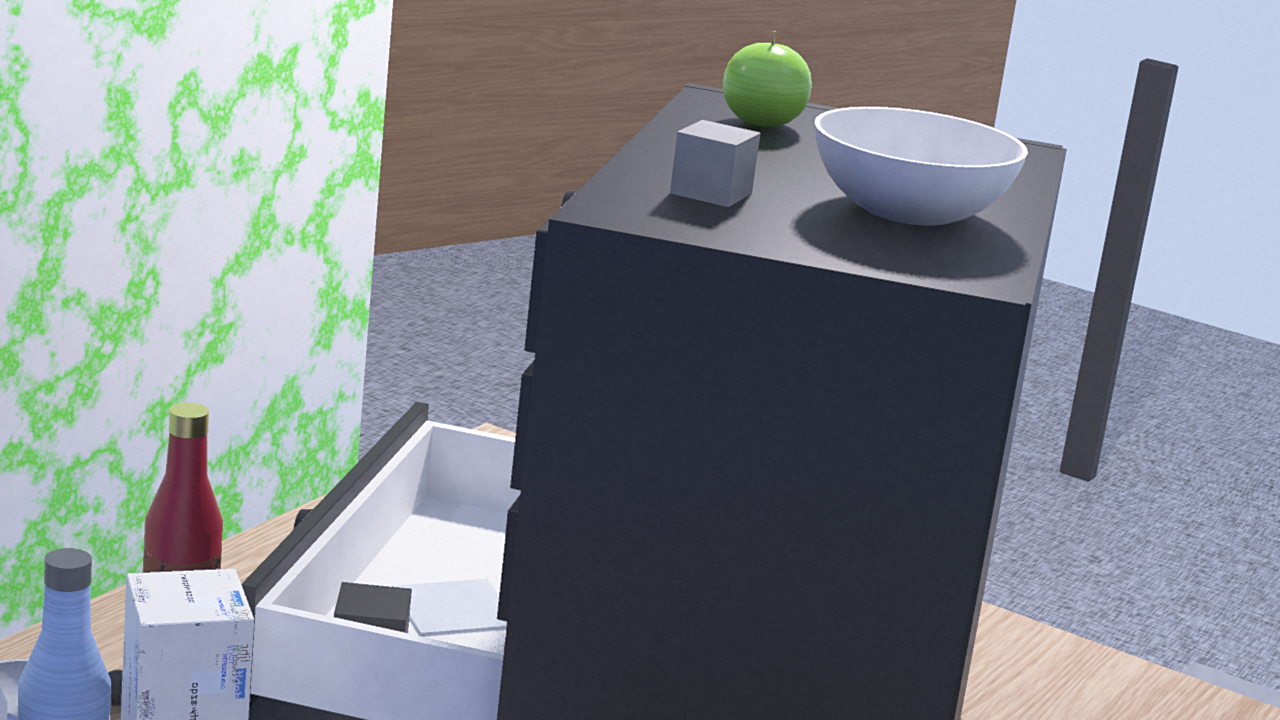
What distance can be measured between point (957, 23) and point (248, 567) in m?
5.033

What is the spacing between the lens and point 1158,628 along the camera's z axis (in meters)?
4.139

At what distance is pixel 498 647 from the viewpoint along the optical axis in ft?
5.465

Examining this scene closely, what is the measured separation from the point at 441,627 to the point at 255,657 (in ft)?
0.557

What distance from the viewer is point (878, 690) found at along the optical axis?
4.705 ft

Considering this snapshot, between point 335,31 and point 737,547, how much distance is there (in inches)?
39.38

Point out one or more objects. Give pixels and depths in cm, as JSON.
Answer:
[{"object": "bowl", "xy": [911, 180], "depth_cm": 141.7}, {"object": "cube", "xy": [714, 163], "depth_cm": 144.9}]

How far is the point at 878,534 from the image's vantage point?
1400 mm

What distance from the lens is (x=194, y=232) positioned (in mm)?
2145

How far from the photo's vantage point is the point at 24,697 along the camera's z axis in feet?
4.831

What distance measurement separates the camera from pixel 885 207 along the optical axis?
1.445m

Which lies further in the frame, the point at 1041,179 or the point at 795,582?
the point at 1041,179

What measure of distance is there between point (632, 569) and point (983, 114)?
5.645m

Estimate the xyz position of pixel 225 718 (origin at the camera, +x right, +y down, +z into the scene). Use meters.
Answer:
(-0.270, 0.233, 1.458)

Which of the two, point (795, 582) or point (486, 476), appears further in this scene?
point (486, 476)

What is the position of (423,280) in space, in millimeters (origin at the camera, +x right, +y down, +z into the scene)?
(-531, -195, 5497)

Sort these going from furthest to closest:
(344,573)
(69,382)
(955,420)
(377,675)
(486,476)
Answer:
(69,382) > (486,476) > (344,573) > (377,675) > (955,420)

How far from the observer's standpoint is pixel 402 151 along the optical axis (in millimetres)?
5581
